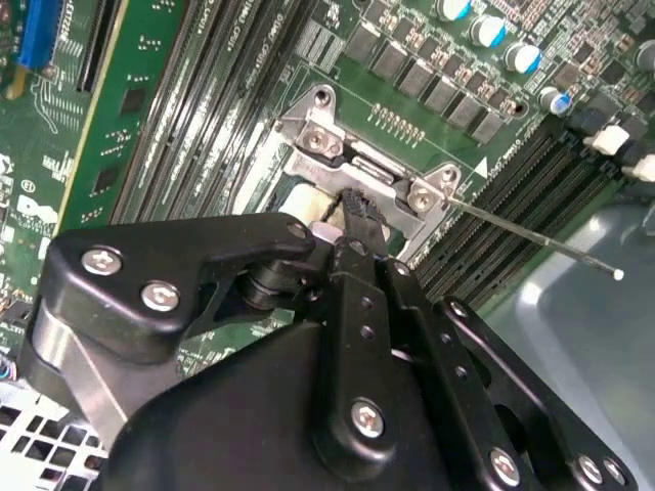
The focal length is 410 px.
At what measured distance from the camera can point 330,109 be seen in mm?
140

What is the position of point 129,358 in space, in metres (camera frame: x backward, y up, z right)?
(-0.066, -0.019, -0.032)

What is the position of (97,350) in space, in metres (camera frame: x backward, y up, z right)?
(-0.065, -0.017, -0.037)

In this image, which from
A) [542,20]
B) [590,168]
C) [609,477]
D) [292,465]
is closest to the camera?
[292,465]

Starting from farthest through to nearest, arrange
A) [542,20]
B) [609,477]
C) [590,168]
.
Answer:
[590,168]
[542,20]
[609,477]

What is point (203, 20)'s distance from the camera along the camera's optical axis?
124 millimetres

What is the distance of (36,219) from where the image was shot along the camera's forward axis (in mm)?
166

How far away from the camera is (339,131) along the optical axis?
0.466ft

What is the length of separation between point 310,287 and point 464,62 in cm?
8.9

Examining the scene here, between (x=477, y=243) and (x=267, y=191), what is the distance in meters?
0.088

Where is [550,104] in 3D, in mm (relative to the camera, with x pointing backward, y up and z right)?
(-134, 46, 75)

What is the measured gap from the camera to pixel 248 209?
6.33 inches

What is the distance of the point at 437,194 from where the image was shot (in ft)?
0.503

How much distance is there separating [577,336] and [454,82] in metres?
0.105

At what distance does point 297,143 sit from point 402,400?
9.5 centimetres

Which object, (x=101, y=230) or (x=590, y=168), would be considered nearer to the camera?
(x=101, y=230)

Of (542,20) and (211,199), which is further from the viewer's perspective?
(211,199)

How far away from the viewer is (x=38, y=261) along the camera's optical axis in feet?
0.582

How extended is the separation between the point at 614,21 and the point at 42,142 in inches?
7.84

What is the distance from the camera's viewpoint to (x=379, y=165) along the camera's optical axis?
14.7 centimetres

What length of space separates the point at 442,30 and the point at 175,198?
0.368 feet

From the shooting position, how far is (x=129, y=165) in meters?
0.147
